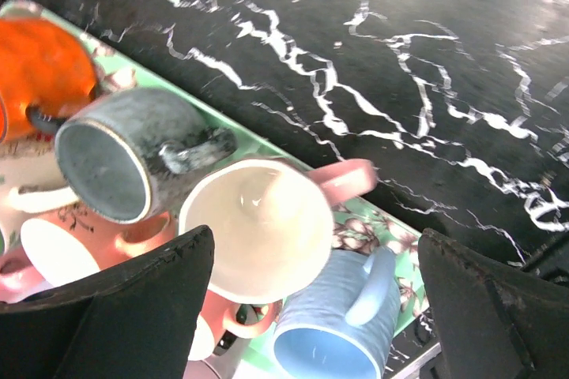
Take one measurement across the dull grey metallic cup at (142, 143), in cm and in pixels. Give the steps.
True size ≈ 10.7 cm
Opposite edges: (82, 201), (186, 101)
Size in the image = √((186 - 82)² + (201 - 101)²) = 144 px
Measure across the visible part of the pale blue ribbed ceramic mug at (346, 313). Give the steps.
True size ≈ 9.8 cm
Opposite edges: (280, 313), (397, 313)
Size in the image = 397 - 280 = 117 px
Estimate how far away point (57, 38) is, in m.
0.270
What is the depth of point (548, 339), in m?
0.064
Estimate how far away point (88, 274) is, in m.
0.271
